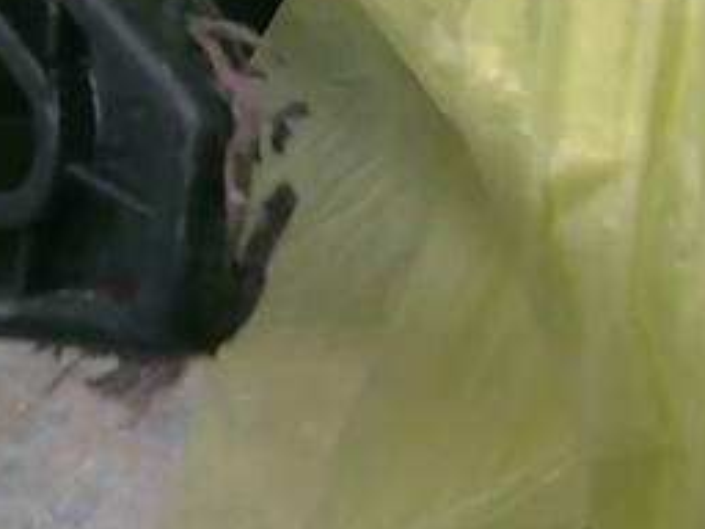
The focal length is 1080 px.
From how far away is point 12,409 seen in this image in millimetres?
523

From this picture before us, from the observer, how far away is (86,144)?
0.214 ft

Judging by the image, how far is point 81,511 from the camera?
18.00 inches

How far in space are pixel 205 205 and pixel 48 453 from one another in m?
0.457

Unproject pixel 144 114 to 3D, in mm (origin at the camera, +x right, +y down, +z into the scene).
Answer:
(-11, -8, 59)

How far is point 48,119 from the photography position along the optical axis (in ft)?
0.215

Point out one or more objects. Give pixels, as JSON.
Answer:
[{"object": "thick band", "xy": [676, 169]}]

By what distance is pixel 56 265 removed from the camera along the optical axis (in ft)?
0.225

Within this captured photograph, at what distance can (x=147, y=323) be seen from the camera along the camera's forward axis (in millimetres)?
60

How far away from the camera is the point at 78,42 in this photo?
0.211 ft

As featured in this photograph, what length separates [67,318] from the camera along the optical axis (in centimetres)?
6.6

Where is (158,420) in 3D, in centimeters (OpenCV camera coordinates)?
(-8.1, 6.7, 48.9)
